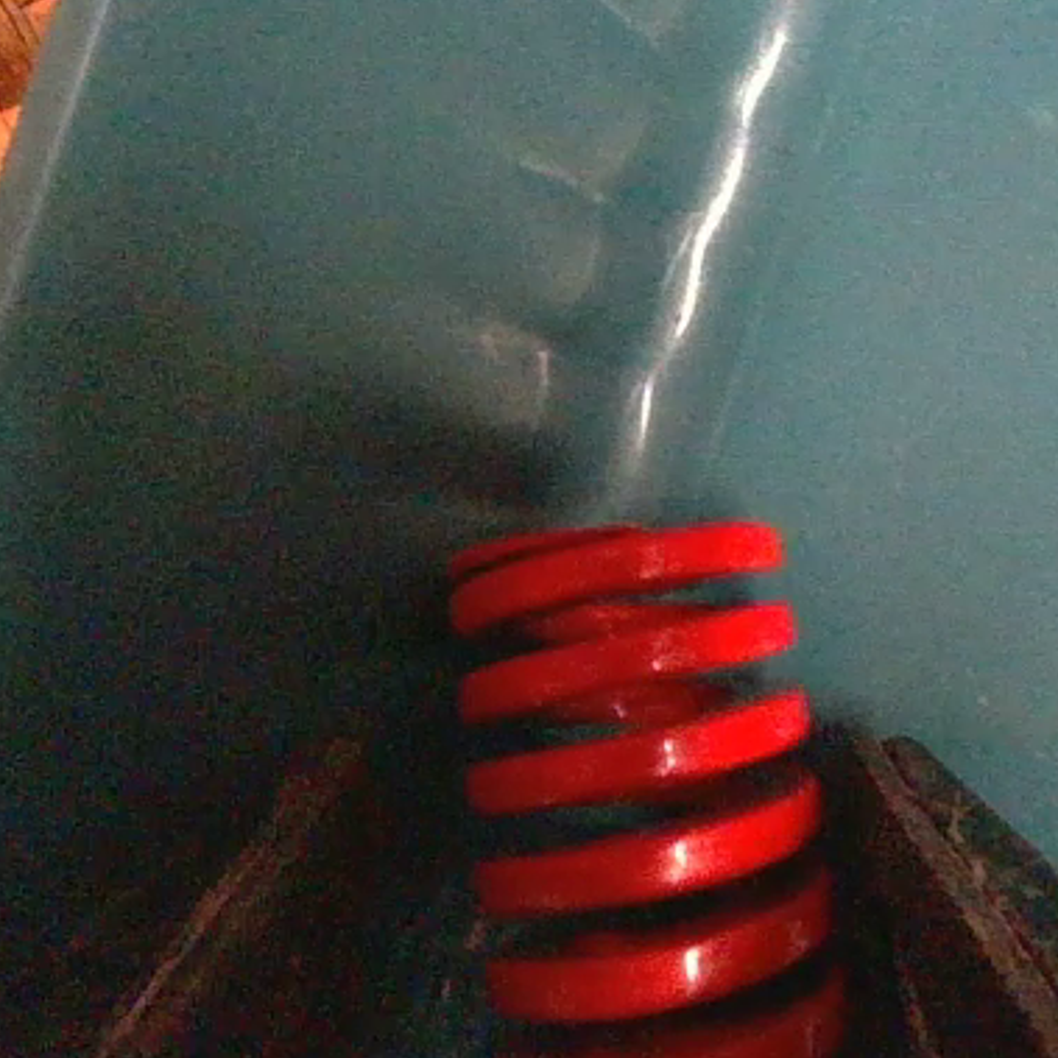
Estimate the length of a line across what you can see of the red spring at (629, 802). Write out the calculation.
Physical span: about 2.4 cm
Opposite edges: (501, 817), (815, 782)
Apparent span = sqrt((815 - 501)^2 + (817 - 782)^2) = 316 px
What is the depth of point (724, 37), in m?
0.098
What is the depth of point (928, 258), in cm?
9.6
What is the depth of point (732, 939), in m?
0.072
